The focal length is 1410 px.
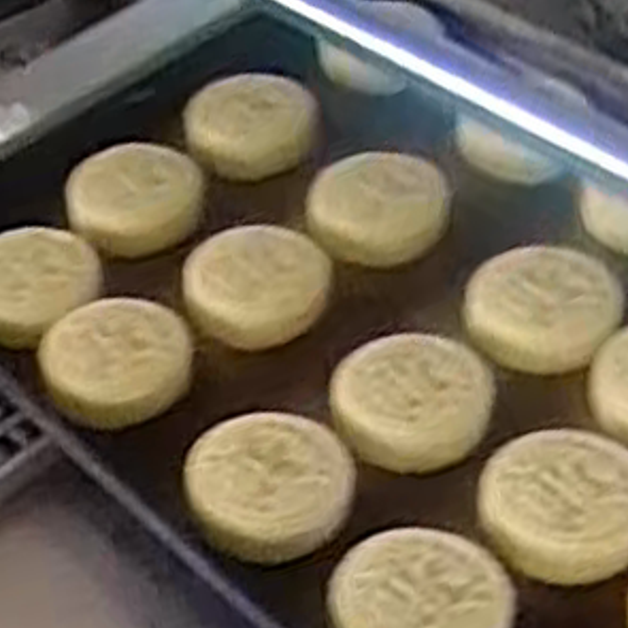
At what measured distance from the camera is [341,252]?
0.771 meters

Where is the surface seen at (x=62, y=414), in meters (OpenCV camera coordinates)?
(-0.121, 0.048, 0.674)

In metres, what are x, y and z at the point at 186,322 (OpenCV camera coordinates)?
(-0.065, 0.004, 0.714)

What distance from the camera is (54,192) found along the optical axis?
2.670ft

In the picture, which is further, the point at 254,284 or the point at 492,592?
the point at 254,284

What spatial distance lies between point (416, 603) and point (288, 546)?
67 mm

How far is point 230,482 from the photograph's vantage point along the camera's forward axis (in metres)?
0.634

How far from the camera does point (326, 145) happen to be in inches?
32.10

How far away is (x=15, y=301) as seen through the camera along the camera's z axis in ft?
2.362

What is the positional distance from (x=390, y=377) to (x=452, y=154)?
18.9 centimetres

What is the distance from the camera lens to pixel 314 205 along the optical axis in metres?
0.795

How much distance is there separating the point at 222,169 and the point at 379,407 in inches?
8.20

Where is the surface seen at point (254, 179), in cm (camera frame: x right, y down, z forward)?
(-3.4, -7.6, 80.5)

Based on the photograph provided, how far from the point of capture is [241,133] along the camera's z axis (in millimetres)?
826

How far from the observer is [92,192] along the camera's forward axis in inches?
30.42

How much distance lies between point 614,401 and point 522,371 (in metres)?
0.056

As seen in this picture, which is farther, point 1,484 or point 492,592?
point 1,484

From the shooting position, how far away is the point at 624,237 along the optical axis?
81.3 cm

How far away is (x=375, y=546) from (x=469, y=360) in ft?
0.407

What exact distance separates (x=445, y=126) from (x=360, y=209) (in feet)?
0.241
